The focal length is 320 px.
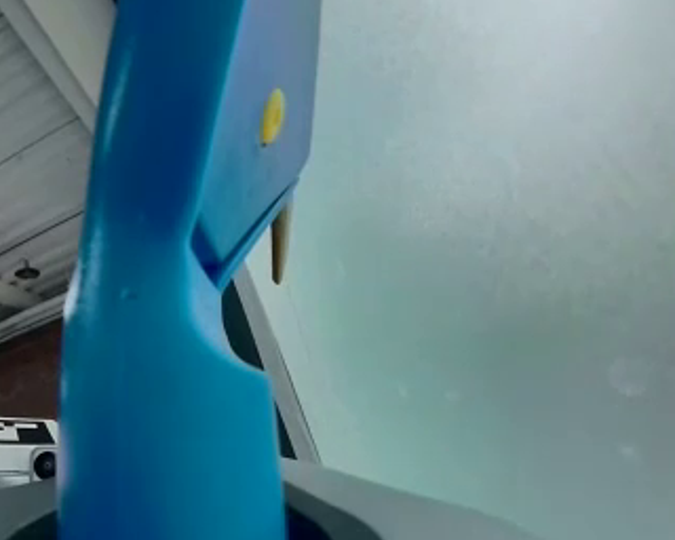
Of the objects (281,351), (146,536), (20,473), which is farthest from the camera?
(281,351)

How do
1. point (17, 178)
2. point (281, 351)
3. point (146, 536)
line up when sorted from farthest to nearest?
point (17, 178) > point (281, 351) > point (146, 536)

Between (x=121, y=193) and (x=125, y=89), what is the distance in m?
0.021

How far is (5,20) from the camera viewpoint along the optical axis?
66.2 cm

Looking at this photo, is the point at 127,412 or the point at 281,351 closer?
the point at 127,412

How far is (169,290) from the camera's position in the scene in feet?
0.174

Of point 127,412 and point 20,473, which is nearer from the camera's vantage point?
point 127,412

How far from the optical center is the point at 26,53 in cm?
84.5

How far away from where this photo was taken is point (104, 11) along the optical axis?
2.624 feet

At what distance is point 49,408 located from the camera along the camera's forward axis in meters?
2.040

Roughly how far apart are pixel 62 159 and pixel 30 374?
236.4cm

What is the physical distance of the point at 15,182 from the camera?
1.299m

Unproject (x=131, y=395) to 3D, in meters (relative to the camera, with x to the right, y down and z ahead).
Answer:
(-0.035, 0.023, 0.046)

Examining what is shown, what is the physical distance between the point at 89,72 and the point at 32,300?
109.29 inches

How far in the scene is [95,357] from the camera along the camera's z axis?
0.044 metres

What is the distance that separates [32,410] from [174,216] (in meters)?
3.698

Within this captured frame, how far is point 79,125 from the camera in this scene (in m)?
1.340

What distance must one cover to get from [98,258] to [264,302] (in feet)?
2.544

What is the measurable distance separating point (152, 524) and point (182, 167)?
0.070 meters

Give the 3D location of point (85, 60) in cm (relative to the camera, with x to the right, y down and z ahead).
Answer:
(-92.8, -91.3, 90.2)

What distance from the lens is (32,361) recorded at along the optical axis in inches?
84.01

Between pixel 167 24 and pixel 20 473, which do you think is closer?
pixel 167 24

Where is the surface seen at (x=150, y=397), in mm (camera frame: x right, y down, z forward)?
(-32, 23, 47)
